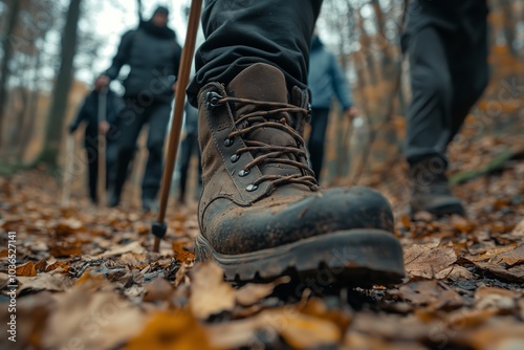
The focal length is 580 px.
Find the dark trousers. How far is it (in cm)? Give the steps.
Location: (443, 82)
Edge pixels: (418, 161), (479, 0)
Apparent span = √((479 - 418)² + (161 - 0)²) = 172 px
Actual span ≈ 60.5 cm
Depth = focal length · actual span / apparent span = 580 · 60.5 / 172 = 204.0 cm
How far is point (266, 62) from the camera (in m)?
1.231
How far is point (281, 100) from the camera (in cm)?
121.6
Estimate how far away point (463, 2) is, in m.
1.985
